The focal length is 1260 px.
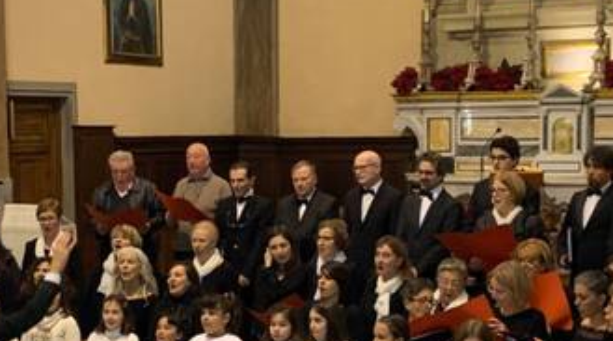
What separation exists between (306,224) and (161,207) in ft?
3.88

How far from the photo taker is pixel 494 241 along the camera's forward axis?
6241 millimetres

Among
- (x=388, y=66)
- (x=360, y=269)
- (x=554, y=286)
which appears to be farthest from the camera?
(x=388, y=66)

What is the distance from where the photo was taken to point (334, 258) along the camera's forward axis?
6627mm

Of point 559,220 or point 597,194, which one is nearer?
point 597,194

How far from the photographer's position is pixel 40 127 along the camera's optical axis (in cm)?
1099

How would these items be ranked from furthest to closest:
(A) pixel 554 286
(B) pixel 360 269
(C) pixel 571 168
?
(C) pixel 571 168 > (B) pixel 360 269 > (A) pixel 554 286

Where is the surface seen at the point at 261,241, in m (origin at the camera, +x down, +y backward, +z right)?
(0.42, -7.51, -0.27)

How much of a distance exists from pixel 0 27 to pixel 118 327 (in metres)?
4.59

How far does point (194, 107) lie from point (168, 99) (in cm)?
42

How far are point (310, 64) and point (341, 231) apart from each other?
22.8 ft

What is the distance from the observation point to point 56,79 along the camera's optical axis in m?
11.0

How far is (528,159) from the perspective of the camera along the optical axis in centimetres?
1131

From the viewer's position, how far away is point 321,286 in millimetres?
6189

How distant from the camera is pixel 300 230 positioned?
24.7ft

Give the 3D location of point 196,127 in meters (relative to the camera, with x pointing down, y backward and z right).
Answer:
(-0.43, -12.76, -1.11)

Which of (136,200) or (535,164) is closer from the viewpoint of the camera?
(136,200)

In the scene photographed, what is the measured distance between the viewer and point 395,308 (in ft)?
20.4

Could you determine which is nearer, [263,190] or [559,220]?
[559,220]

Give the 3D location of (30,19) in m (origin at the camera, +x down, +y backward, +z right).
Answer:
(-1.29, -10.78, -2.35)

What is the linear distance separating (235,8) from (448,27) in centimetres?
233

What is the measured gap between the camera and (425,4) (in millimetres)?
12431

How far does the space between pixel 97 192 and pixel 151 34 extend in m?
4.02
